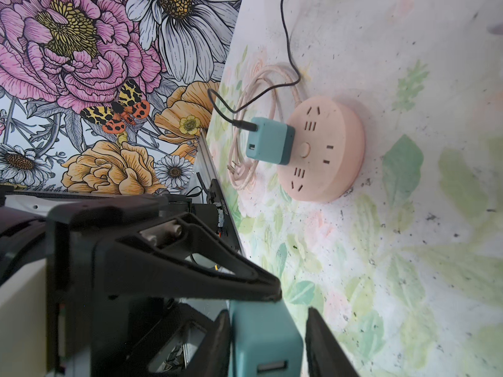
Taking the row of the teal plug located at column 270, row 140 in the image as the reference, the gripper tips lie below it.
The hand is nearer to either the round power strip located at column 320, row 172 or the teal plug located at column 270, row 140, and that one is the round power strip.
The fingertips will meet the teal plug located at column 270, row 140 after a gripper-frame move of 0.1 cm to the right, 3.8 cm up and 16.1 cm forward.
